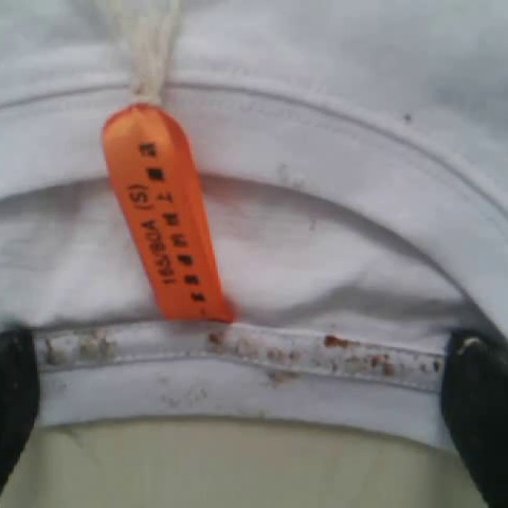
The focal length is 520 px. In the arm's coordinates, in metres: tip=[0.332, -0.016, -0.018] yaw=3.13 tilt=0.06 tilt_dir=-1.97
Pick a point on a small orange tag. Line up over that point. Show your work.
Small orange tag: pixel (150, 164)
Spot straight below the gripper: (246, 369)
Gap right in the picture ≈ -0.017 m
Gap up in the picture ≈ 0.051 m
Picture right, in the arm's axes = (cos(yaw), sin(yaw)) = (cos(3.13), sin(3.13)) = (-1.000, 0.012)
Picture up, in the arm's axes = (-sin(yaw), cos(yaw)) = (-0.012, -1.000)
Move = gap right × picture right + gap up × picture up = -0.017 × (-1.000, 0.012) + 0.051 × (-0.012, -1.000) = (0.016, -0.051) m
Target = tip + move = (0.332, -0.016) + (0.016, -0.051) = (0.348, -0.067) m
Length of the move = √(0.016² + (-0.051)²) = 0.053 m
Lined up before moving (within 0.02 m)? 0.053 ≥ 0.02, so no
